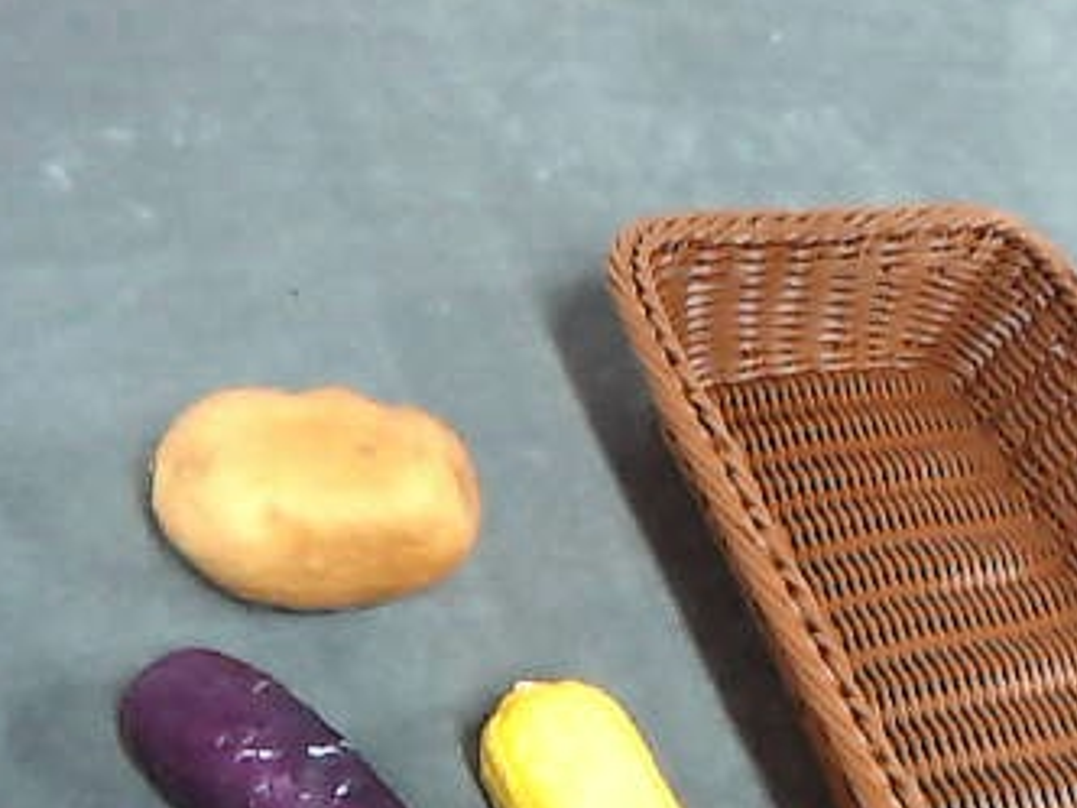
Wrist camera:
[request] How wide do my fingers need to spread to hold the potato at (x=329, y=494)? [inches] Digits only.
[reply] 2.4
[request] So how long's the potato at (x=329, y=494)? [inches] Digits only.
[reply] 3.5
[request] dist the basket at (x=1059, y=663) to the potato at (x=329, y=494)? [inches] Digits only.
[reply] 10.0
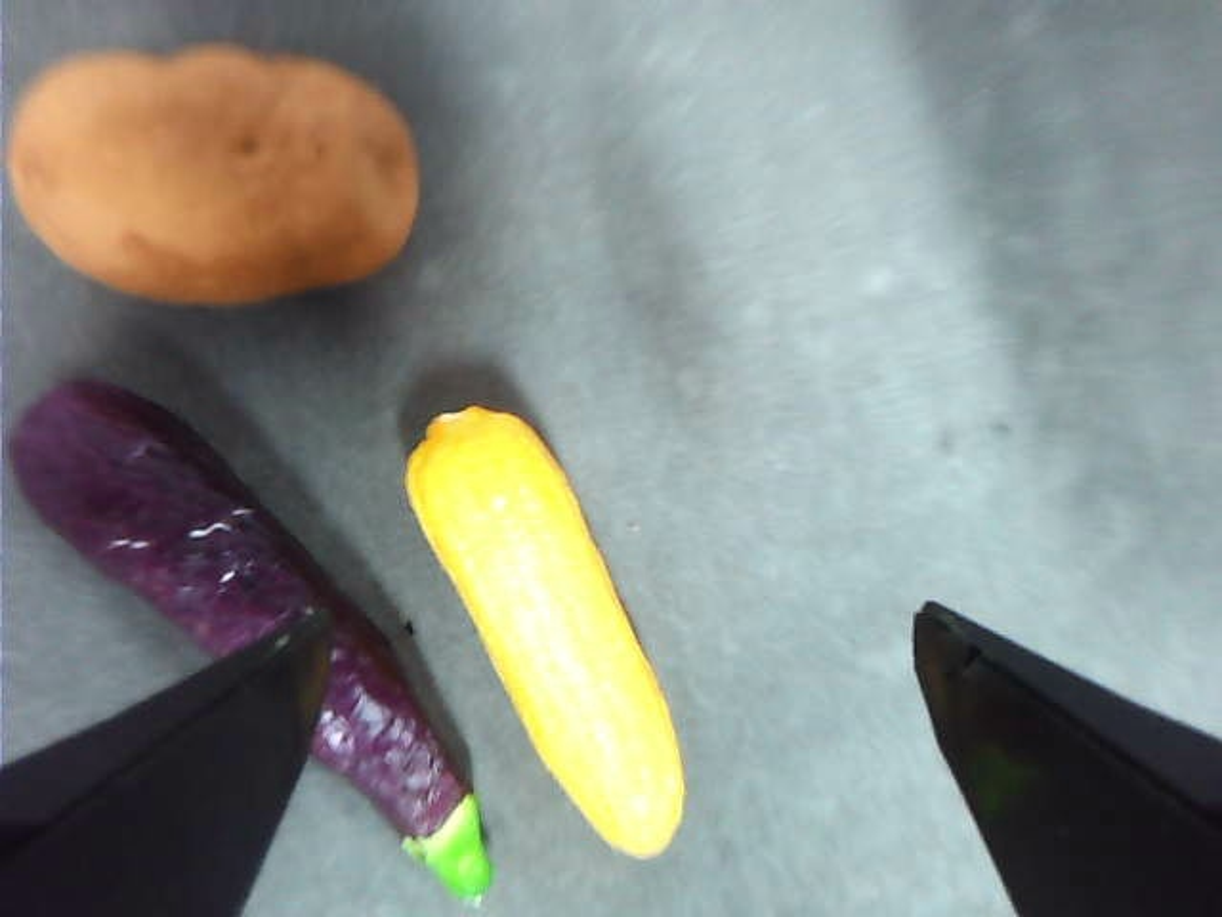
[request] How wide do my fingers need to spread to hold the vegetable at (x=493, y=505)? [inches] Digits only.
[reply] 1.5
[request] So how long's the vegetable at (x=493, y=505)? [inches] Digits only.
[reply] 5.3
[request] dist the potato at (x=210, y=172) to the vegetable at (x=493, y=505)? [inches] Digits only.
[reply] 4.1
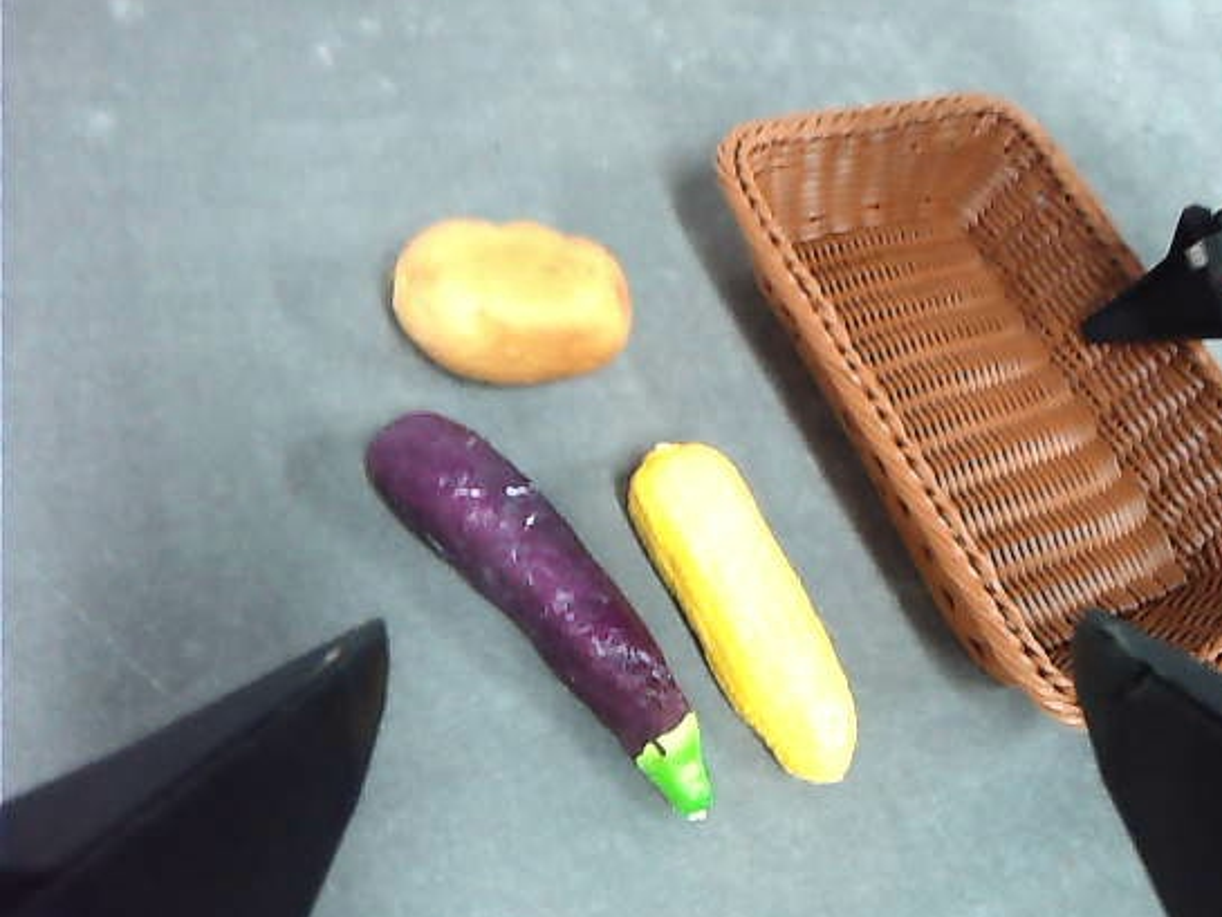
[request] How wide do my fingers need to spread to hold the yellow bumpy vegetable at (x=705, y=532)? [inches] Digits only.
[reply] 1.6
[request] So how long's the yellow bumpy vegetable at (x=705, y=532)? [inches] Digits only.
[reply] 5.3
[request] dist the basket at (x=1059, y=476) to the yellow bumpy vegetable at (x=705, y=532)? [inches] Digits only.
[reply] 7.7
